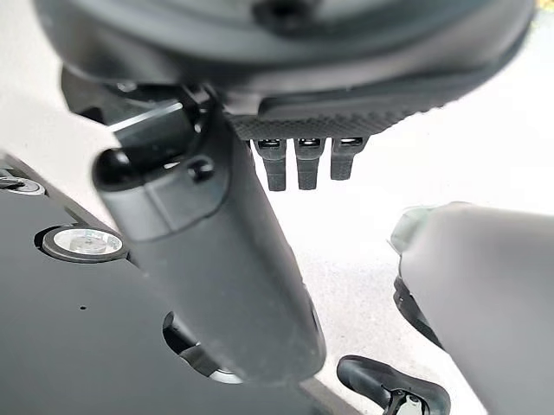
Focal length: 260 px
Looking through the camera, the spot at (538, 375) is about seven centimetres away.
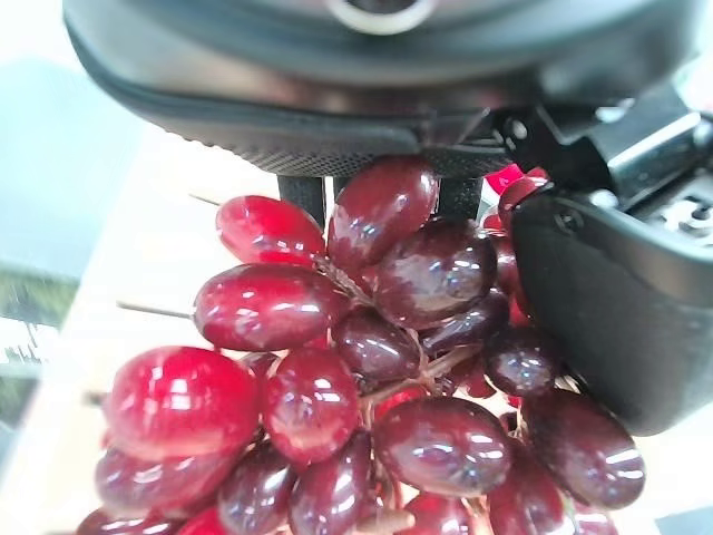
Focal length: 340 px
Looking through the camera, the spot at (426, 502) is about seven centimetres away.
